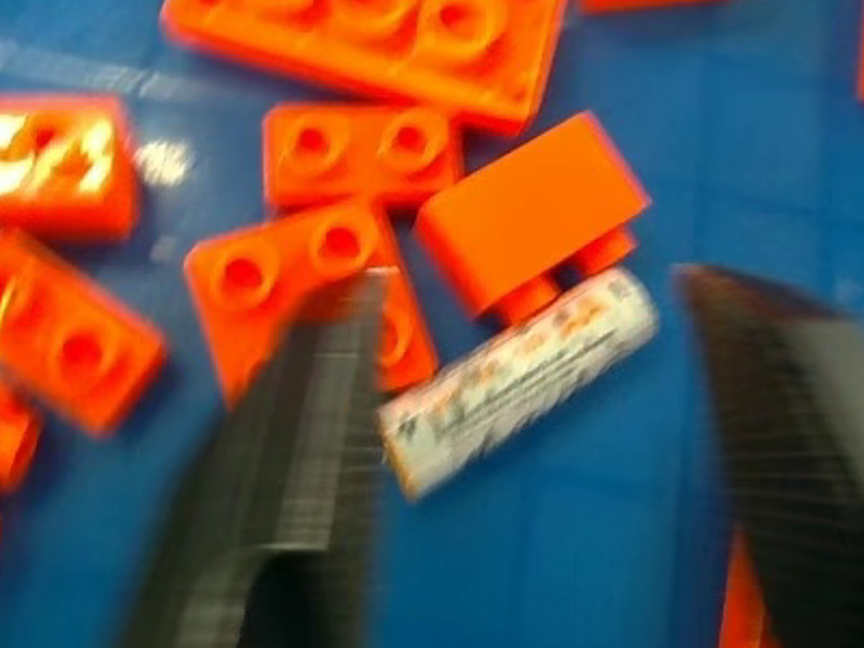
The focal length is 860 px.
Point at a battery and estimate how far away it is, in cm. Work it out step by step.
Location: (448, 422)
Opposite edges: (491, 339), (541, 415)
Apparent span = √((541 − 491)² + (415 − 339)²) = 91 px
Actual span ≈ 1.5 cm
Distance from the camera = focal length × actual span / apparent span = 860 × 1.5 / 91 = 14.2 cm
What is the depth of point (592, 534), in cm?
14.0
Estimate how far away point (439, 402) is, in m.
0.133
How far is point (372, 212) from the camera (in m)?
0.140
